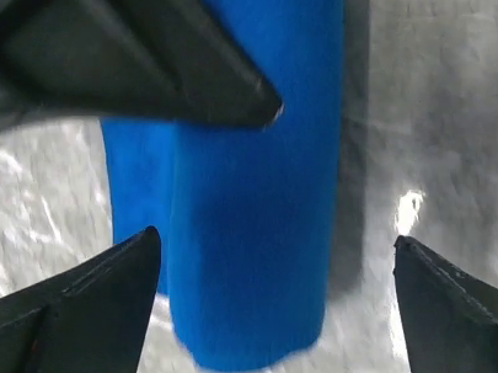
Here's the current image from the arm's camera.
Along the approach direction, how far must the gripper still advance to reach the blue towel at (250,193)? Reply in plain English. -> Along where the gripper points, the separation between its tips and the blue towel at (250,193) is 22 mm.
